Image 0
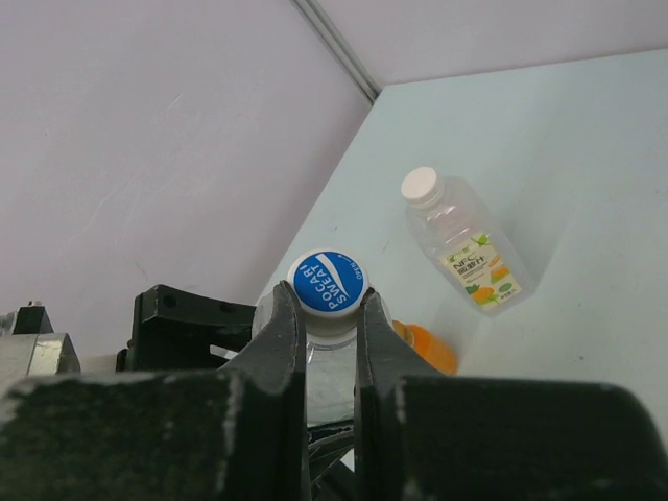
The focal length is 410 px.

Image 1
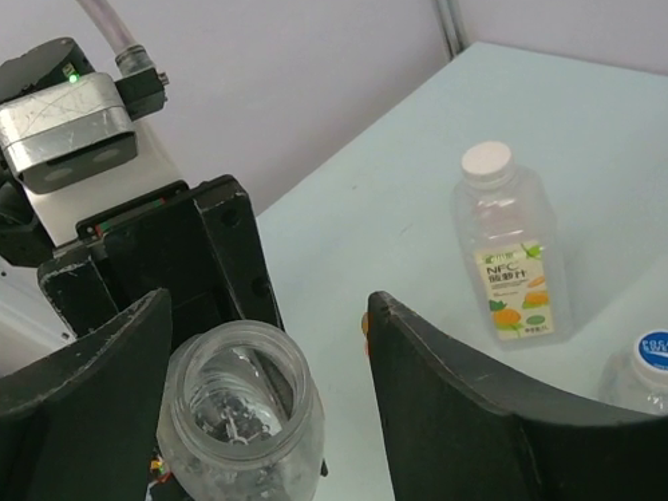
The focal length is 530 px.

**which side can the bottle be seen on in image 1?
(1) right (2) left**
1

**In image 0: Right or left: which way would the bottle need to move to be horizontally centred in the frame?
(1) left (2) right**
1

